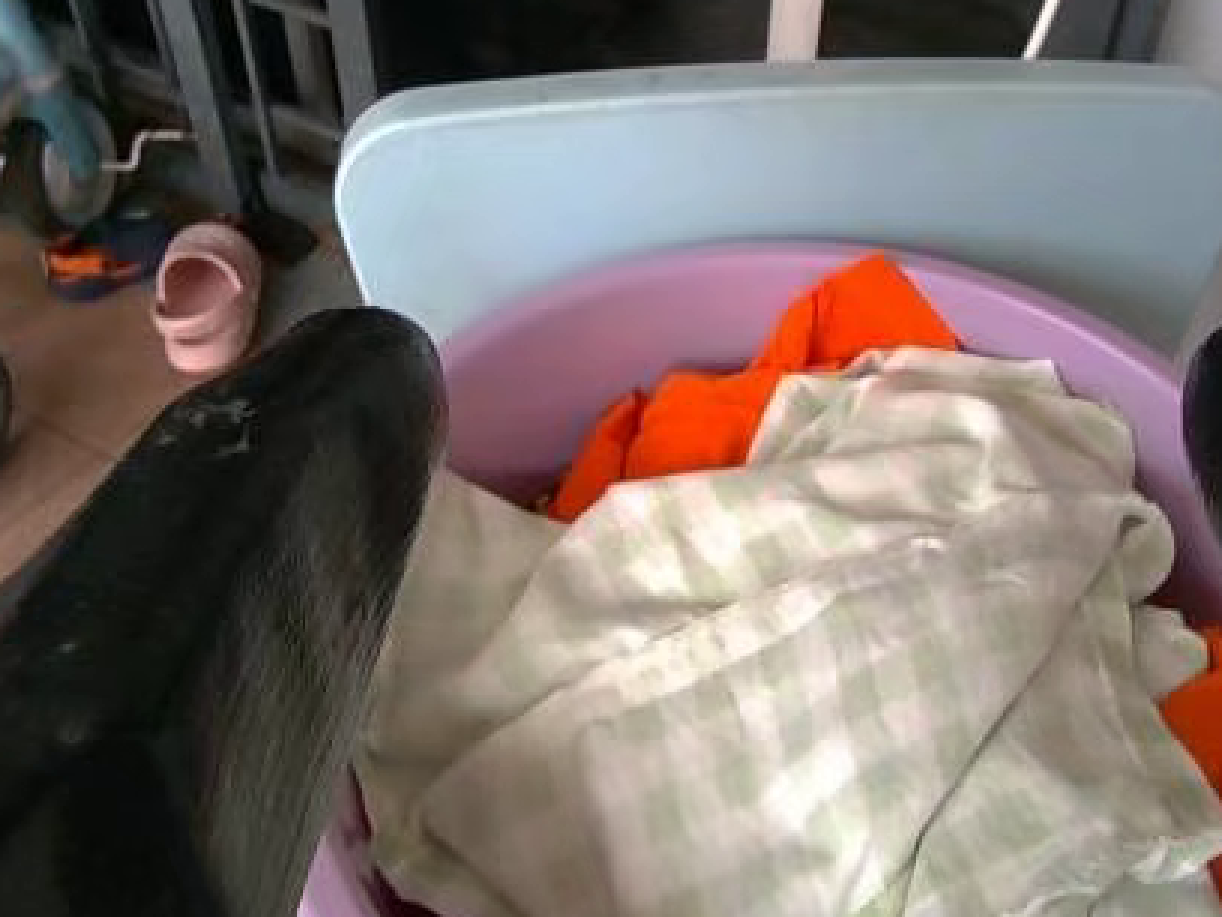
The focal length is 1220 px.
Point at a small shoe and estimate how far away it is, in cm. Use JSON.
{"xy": [211, 265], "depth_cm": 121.6}
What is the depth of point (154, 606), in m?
0.060
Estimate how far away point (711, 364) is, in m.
0.481
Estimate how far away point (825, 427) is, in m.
0.437
